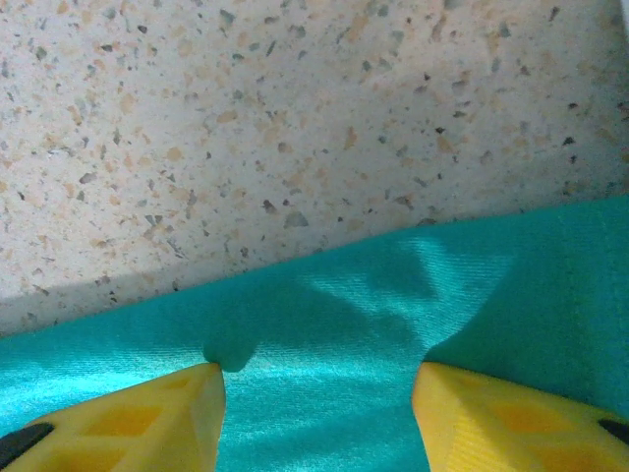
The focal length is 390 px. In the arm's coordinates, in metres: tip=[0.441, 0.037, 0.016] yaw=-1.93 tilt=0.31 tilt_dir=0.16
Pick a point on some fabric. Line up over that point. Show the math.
Fabric: pixel (321, 338)
Where the gripper would land: (321, 382)
Offset right in the picture: about 0.001 m
Offset up in the picture: about 0.012 m
Picture right, in the arm's axes = (cos(yaw), sin(yaw)) = (cos(-1.93), sin(-1.93)) = (-0.352, -0.936)
Picture up, in the arm's axes = (-sin(yaw), cos(yaw)) = (0.936, -0.352)
Move = offset right * picture right + offset up * picture up = 0.001 * (-0.352, -0.936) + 0.012 * (0.936, -0.352) = (0.011, -0.005) m
Target = tip + move = (0.441, 0.037) + (0.011, -0.005) = (0.452, 0.032) m
Length of the move = sqrt(0.011^2 + (-0.005)^2) = 0.012 m
Lined up before the move (within 0.02 m)? 0.012 < 0.02, so yes
